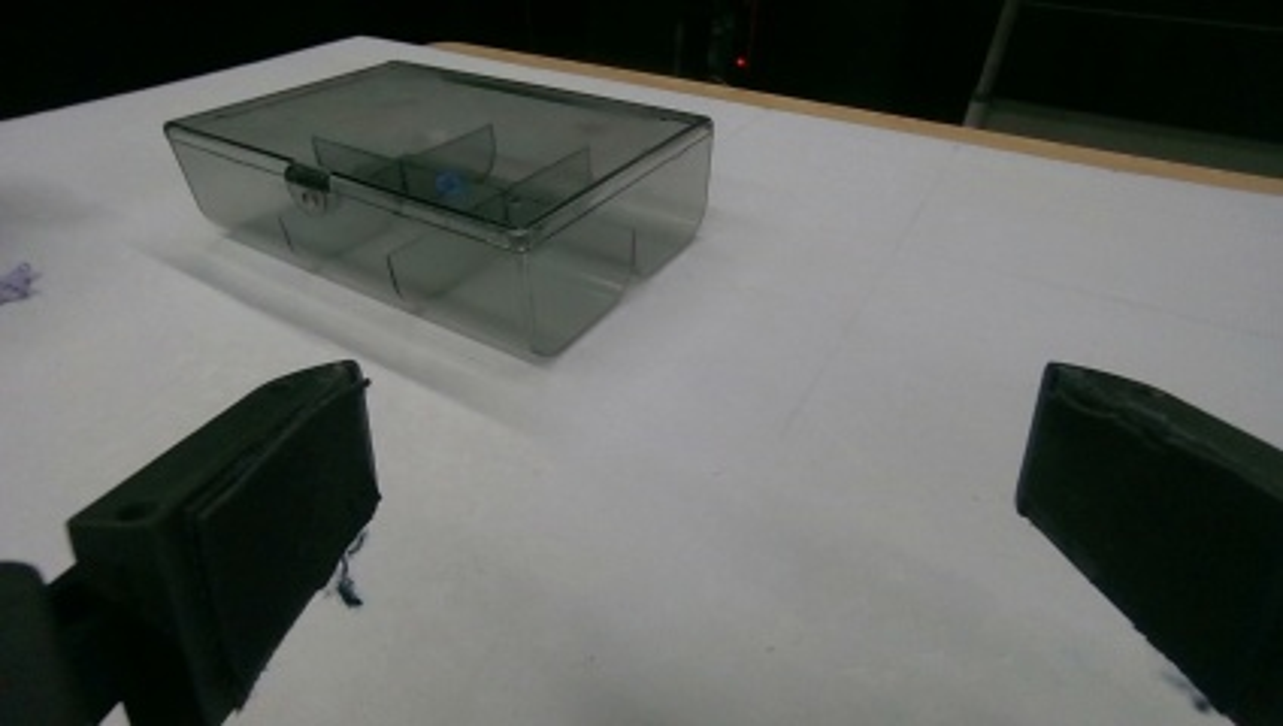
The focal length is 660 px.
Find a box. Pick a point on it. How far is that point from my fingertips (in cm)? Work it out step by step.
Where the fingertips would meet: at (692, 400), depth ≈ 11.2 cm
Box: at (355, 189), depth ≈ 21.2 cm
Forward = object depth - fingertip depth = 21.2 - 11.2 = 10.0 cm
Right of the fingertips ≈ -10.1 cm
Down from the fingertips ≈ -6.3 cm
Distance = √(forward² + right² + down²) = √(10.0² + (-10.1)² + (-6.3)²) = 15.5 cm
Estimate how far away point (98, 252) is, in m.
0.273
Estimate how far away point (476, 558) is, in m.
0.156
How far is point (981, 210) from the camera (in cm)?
31.7
